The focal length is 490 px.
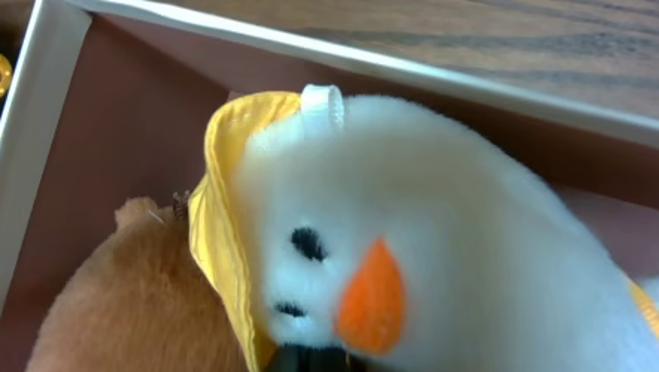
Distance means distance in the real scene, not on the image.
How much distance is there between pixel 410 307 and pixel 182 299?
0.05 metres

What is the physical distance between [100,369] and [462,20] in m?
0.15

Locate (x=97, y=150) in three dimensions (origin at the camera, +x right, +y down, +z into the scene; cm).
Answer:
(-6.1, -0.9, 12.3)

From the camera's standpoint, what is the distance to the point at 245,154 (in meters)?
0.09

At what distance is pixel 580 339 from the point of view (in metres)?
0.08

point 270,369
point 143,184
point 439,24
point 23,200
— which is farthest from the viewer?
point 439,24

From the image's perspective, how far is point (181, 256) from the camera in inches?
4.15

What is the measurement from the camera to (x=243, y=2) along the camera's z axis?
18.7 centimetres

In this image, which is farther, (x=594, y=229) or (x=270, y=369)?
(x=594, y=229)

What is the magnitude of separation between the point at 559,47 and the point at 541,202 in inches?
3.72

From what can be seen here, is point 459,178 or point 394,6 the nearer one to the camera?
point 459,178

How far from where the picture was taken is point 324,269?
87 millimetres

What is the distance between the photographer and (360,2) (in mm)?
177

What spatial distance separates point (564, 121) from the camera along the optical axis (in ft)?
0.28

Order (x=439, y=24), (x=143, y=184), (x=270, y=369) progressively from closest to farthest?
(x=270, y=369)
(x=143, y=184)
(x=439, y=24)

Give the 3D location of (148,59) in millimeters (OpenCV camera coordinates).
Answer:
(-50, -35, 131)

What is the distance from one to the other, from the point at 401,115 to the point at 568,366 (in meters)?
0.05

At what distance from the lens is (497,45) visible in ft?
0.54

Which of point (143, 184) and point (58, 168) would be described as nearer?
point (58, 168)

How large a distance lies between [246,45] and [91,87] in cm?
4.3

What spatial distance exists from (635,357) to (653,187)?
5.7cm

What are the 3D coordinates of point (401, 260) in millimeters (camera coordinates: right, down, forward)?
(13, 13, 86)

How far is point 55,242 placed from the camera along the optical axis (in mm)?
118
